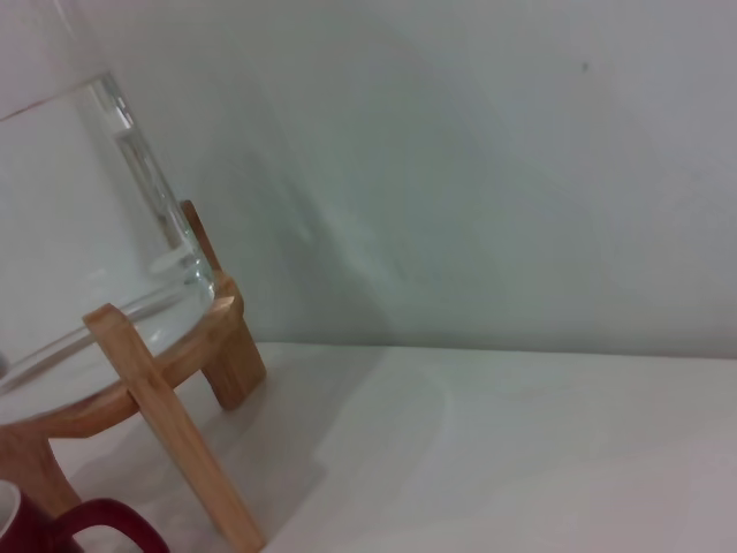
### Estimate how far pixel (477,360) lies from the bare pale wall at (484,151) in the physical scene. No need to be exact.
134 millimeters

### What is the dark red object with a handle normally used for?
It is a mug, normally used for drinking beverages such as coffee or tea.

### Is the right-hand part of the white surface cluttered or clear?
Clear, with nothing on it

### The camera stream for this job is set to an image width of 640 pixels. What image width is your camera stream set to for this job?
The camera stream is set to an image width of 640 pixels.

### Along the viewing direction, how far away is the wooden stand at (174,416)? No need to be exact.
317 millimeters

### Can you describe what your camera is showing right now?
A large clear container sits in a wooden stand on the left, on a white surface against a plain pale wall. Part of a dark red mug with its handle shows in the bottom left corner. The right side of the surface is empty.

